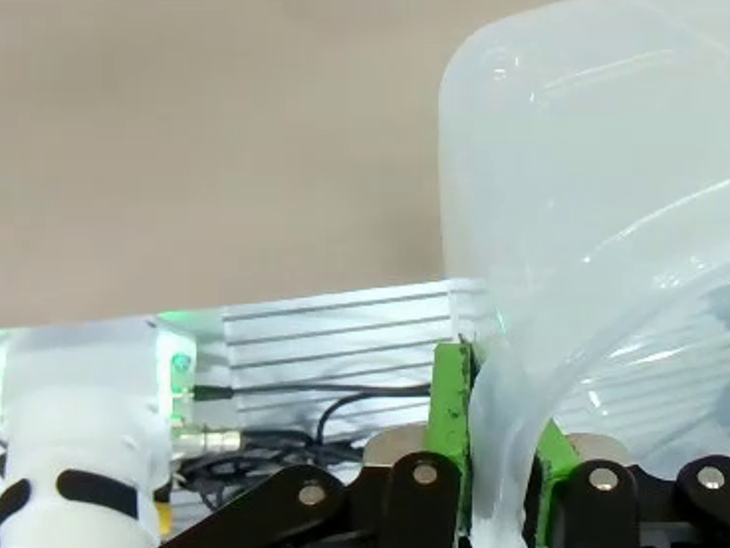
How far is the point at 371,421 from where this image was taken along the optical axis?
0.731m

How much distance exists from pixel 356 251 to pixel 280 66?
0.121 m

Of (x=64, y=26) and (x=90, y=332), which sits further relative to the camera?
(x=90, y=332)

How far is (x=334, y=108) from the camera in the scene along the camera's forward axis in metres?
0.344

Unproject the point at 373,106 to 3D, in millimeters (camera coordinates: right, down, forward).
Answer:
(4, -82, 347)

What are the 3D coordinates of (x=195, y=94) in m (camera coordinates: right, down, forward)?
(-0.081, -0.083, 0.326)

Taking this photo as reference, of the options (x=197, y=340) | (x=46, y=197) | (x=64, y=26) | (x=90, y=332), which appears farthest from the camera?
(x=197, y=340)

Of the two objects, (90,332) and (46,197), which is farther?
(90,332)

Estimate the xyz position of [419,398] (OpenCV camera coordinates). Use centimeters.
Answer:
(5.4, 12.7, 72.5)

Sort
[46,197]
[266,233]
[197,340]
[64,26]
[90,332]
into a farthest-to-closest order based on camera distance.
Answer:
[197,340] > [90,332] > [266,233] > [46,197] > [64,26]

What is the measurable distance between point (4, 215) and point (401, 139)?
213 millimetres

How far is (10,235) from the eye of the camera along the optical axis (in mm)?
354

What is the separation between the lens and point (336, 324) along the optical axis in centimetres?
64.3

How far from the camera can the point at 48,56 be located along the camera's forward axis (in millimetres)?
297

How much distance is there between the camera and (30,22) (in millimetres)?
285

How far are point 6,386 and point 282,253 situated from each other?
0.281 m

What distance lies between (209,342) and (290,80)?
0.334 metres

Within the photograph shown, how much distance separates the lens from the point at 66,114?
31.7cm

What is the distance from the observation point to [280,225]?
0.384 m

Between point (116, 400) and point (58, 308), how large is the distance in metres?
0.127

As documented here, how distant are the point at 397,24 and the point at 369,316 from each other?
14.17 inches

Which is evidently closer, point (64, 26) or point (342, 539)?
point (342, 539)

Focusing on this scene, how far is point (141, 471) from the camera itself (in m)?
0.481
